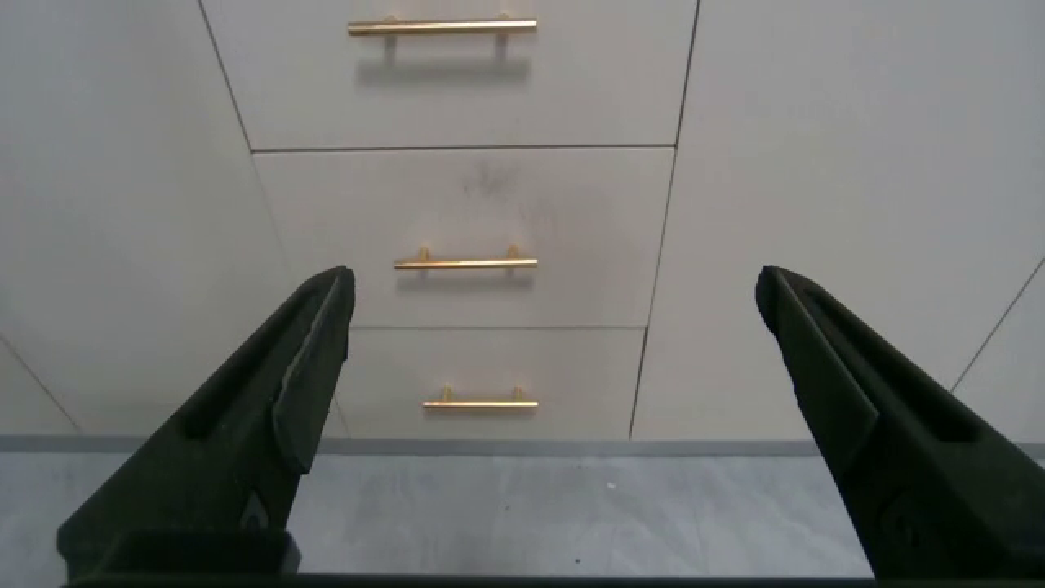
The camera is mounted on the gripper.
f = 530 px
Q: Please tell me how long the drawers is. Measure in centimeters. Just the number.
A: 40.6
